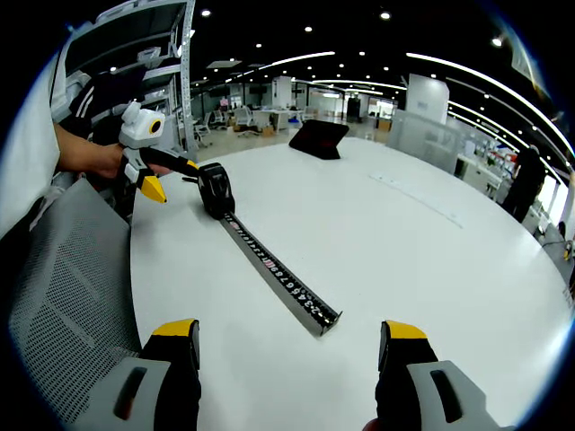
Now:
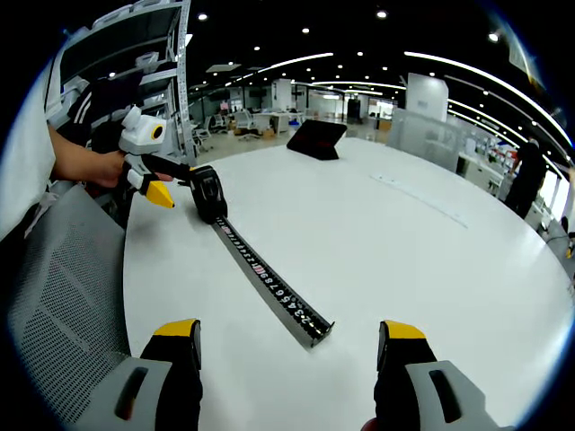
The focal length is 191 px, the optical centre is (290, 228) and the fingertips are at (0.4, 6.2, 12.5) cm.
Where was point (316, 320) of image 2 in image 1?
[325, 310]
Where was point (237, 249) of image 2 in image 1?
[247, 244]
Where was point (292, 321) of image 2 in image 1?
[302, 311]
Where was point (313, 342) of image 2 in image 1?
[322, 330]
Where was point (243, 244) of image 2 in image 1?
[253, 239]
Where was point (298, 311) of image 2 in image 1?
[308, 302]
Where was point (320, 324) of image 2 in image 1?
[328, 314]
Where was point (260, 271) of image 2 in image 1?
[271, 265]
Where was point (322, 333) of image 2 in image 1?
[330, 322]
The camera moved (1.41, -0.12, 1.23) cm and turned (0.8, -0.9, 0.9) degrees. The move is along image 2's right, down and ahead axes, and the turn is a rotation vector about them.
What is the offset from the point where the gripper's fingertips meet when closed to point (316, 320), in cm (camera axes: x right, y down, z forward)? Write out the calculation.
In image 1: (325, 310)
Lens distortion: small
With the camera's turn undone = (325, 310) rotated by (-0.8, 0.9, -0.9) degrees = (330, 313)
Parallax in x = 330 - 316 = 14 px
Pixels from centre = 330 - 290 = 40 px
Depth = (focal length · move right - pixels from centre · move ahead) / parallax = (191 · 1.41 - 40 · 1.23) / 14 = (269.31 - 49.2) / 14 = 220.11 / 14 = 15.7 cm
Right of the camera ≈ 2.4 cm
Down from the camera ≈ 8.3 cm
From the fingertips = (right, down, depth) - fingertips = (2.4, 8.3, 15.7) - (0.4, 6.2, 12.5) = (2.0, 2.1, 3.2) cm
Between the fingers? no
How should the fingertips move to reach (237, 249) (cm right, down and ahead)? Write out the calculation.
In image 1: (247, 244)
Lens distortion: too large to triangulate
Depth ≈ 23.7 cm
Right of the camera ≈ -6.7 cm
Down from the camera ≈ 2.7 cm
From the fingertips = (right, down, depth) - fingertips = (-6.7, 2.7, 23.7) - (0.4, 6.2, 12.5) = (-7.1, -3.5, 11.2) cm
Between the fingers? no
